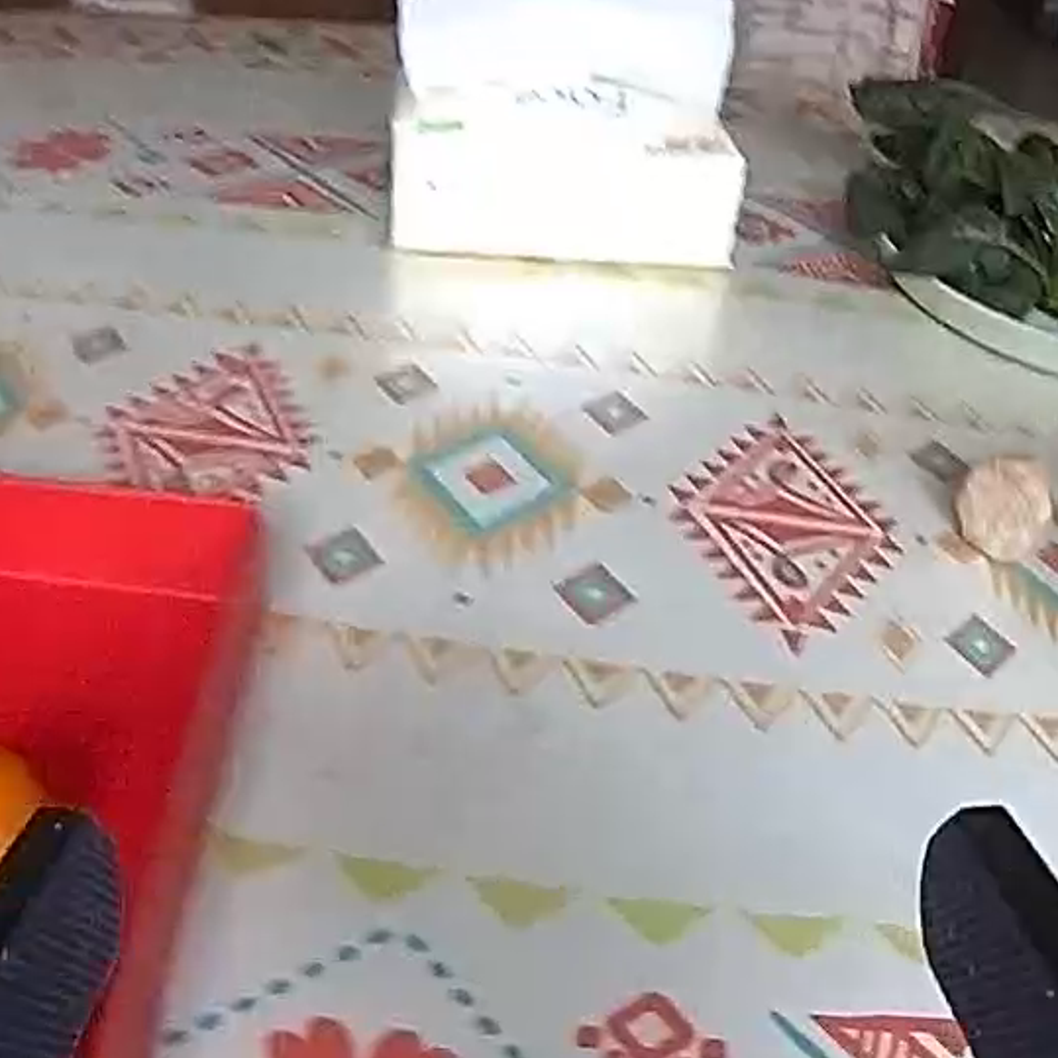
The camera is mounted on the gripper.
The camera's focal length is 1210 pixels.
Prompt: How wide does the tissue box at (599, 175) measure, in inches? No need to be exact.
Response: 3 inches

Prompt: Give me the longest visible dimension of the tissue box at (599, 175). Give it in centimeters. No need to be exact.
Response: 14 centimeters

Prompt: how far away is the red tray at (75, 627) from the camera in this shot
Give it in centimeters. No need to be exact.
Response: 30 centimeters

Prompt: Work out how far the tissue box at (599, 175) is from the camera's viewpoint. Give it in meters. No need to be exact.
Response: 0.45 meters

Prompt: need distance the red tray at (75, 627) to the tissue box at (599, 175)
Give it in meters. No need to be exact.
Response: 0.26 meters

